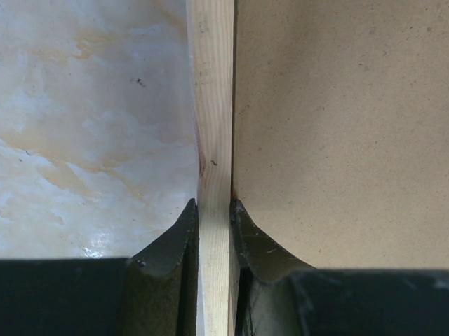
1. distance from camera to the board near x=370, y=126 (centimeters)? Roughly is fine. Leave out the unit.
13
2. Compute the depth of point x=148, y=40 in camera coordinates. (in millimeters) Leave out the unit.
118
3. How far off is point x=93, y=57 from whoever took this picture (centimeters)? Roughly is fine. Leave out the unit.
12
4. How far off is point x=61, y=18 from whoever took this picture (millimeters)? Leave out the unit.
114
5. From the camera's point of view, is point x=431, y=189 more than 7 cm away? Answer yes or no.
Yes
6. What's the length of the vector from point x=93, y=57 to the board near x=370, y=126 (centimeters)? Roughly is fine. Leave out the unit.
12
